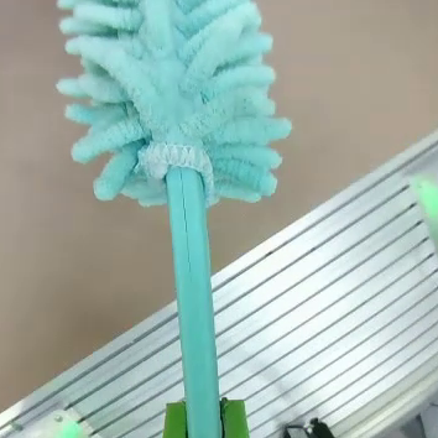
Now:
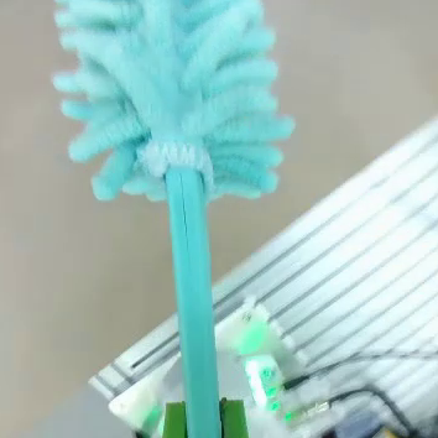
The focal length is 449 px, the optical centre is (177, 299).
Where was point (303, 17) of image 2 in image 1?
[68, 219]
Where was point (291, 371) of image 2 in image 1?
out of view
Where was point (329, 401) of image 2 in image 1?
out of view
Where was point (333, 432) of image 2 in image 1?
out of view
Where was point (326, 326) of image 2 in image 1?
[130, 428]
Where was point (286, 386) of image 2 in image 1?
out of view
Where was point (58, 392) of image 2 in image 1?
out of view
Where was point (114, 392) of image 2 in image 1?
out of view
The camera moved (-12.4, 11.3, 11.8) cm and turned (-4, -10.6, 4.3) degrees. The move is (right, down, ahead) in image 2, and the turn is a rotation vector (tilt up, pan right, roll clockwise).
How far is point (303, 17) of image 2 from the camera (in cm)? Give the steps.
Match in image 1: (68, 219)
Lens distortion: too large to triangulate
Depth by eye ~ 27.6 cm
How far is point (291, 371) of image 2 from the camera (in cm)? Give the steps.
Match in image 1: out of view, so can't triangulate
Depth by eye ~ 56.3 cm
